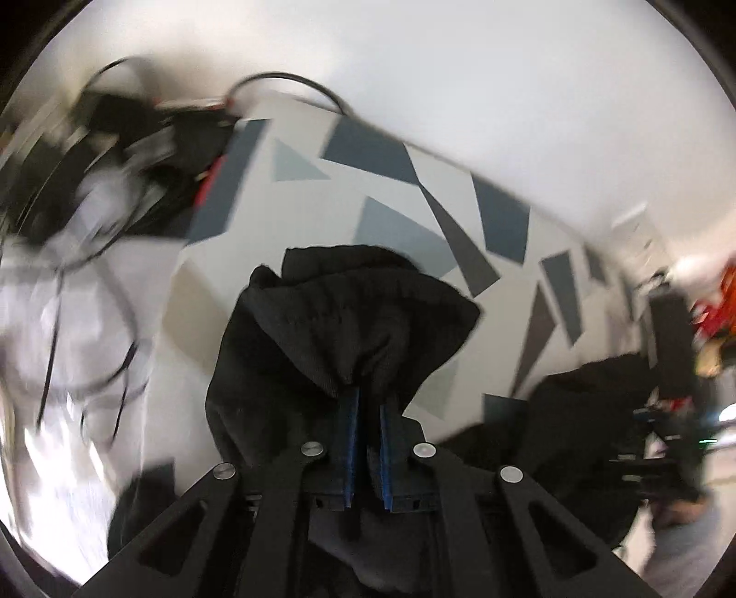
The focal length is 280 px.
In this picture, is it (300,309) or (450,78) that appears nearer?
(300,309)

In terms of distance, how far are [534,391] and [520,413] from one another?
33 mm

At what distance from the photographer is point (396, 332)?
13.1 cm

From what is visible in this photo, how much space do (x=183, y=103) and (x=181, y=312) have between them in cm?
25.7

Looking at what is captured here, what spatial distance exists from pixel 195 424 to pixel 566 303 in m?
0.438

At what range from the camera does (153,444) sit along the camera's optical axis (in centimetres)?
13.8

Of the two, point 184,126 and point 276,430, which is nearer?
point 276,430

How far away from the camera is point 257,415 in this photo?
0.413 feet

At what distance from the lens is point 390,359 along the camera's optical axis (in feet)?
0.417

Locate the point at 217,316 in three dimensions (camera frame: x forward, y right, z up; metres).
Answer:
(0.176, -0.103, -0.004)

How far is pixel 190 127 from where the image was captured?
209 millimetres

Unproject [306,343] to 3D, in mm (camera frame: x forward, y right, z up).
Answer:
(124, -27, -15)

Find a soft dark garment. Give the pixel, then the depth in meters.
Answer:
[349, 322], 0.128 meters

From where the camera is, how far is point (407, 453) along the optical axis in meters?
0.078

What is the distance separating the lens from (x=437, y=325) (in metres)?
0.140

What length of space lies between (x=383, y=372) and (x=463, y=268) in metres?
0.184

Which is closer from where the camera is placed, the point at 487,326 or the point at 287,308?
the point at 287,308

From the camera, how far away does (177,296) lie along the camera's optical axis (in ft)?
0.552
